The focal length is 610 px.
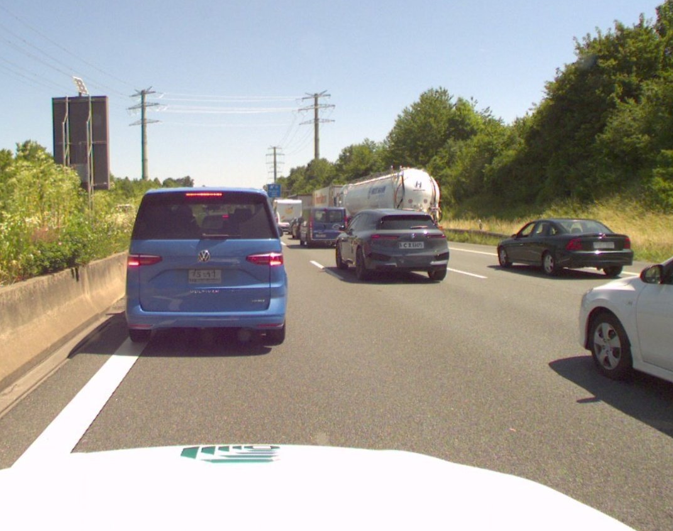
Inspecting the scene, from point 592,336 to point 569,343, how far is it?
125cm

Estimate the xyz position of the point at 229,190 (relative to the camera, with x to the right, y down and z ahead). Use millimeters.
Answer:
(-1213, -826, 6626)

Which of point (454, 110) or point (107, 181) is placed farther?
point (454, 110)

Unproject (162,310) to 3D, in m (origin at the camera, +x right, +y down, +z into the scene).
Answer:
(-1.96, 0.50, 6.61)

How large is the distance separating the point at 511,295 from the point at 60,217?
820 centimetres

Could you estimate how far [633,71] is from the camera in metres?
38.3

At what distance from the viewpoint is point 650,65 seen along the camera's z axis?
38357 mm

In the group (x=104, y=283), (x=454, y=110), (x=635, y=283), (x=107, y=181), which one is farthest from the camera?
(x=454, y=110)

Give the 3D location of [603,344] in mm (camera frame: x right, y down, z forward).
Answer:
(2377, 690, 6313)

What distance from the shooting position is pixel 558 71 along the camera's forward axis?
40988 mm

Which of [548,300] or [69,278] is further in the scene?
[548,300]

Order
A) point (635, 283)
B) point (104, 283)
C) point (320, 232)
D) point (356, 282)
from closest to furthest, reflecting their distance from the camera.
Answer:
point (635, 283), point (104, 283), point (356, 282), point (320, 232)

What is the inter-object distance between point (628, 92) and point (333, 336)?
35466mm

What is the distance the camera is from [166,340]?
22.5ft

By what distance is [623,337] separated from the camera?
6.01 meters

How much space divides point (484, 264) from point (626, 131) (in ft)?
66.8

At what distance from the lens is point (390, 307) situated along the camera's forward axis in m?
10.3

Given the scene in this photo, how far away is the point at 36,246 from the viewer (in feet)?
24.4

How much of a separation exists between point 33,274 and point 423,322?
528cm

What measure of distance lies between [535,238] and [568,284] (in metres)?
2.90

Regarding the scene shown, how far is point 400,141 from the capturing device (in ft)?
252

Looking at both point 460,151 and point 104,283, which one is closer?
point 104,283

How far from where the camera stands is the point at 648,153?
34355 mm
